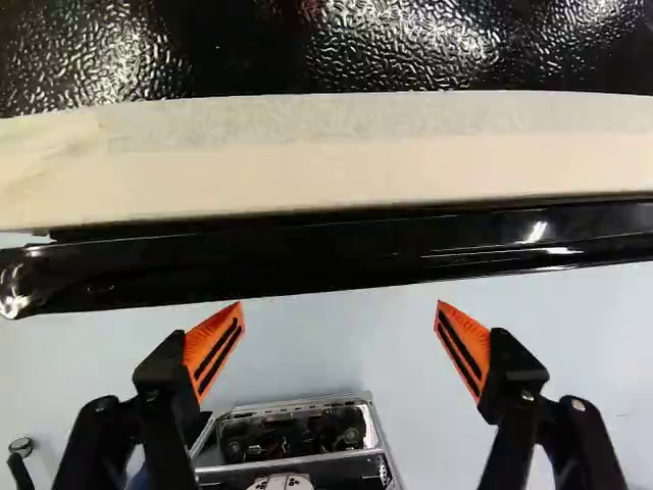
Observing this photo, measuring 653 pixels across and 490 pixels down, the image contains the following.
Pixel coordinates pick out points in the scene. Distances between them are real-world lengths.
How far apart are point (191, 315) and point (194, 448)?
396 millimetres

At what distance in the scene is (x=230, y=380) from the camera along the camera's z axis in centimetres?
88.4

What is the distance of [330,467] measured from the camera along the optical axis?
0.60m

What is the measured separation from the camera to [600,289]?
1.00m

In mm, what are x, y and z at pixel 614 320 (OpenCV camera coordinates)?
(1208, 280, 1020)

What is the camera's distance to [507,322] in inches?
38.38

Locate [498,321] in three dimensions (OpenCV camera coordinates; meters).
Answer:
(0.651, 0.263, 0.973)

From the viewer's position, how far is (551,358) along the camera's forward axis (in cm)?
100.0

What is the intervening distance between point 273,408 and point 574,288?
1283mm

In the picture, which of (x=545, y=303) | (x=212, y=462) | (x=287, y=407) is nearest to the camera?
(x=212, y=462)

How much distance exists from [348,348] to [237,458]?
18.96 inches

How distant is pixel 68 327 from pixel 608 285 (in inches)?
83.31

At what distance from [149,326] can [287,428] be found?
0.60 meters

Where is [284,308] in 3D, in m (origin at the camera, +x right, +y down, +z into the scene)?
(-0.191, 0.196, 0.895)

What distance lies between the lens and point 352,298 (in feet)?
2.99

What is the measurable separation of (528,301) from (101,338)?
162.0 centimetres

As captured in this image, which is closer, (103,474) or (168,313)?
(103,474)

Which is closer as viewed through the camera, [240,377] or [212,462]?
[212,462]

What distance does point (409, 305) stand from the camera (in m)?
0.94

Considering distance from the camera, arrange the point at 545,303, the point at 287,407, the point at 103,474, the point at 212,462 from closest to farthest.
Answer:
the point at 103,474 → the point at 212,462 → the point at 287,407 → the point at 545,303

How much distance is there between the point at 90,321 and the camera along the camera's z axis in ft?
2.77

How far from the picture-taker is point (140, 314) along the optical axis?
33.47 inches

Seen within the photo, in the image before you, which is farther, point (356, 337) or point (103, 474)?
point (356, 337)
